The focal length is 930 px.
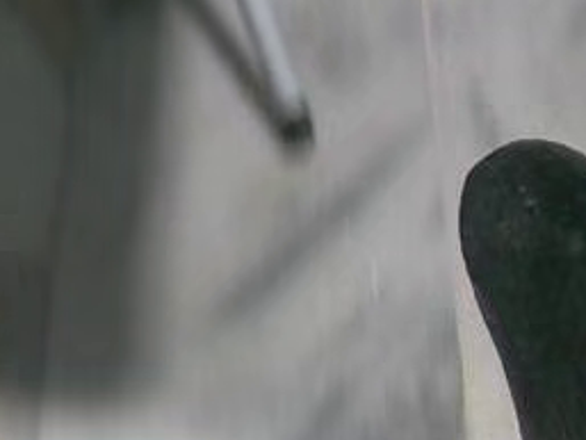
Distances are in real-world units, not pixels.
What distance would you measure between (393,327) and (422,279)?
0.155ft

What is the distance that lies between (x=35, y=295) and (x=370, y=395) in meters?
0.277

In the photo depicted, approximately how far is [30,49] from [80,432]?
0.341 meters

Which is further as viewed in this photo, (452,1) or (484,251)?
(452,1)

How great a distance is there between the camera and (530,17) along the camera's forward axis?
2.815 feet

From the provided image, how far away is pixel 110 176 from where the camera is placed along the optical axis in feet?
2.555

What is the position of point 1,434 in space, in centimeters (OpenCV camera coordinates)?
(-22.6, 16.5, 70.0)

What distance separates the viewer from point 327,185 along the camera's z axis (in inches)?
31.05

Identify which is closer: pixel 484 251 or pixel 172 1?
pixel 484 251

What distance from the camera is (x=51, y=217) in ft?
2.508

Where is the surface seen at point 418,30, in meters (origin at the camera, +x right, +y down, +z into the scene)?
(0.110, -0.172, 0.843)

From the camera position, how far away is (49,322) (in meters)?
0.734

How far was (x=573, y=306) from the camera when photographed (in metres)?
0.083

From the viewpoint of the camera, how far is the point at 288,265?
0.764 m

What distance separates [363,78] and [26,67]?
30.3cm

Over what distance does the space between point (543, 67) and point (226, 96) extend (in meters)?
0.282

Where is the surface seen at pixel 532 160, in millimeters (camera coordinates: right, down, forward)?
(23, -6, 96)

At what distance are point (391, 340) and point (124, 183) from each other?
0.831ft

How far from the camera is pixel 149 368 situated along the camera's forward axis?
729 millimetres

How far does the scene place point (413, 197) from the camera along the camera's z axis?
79.0 cm
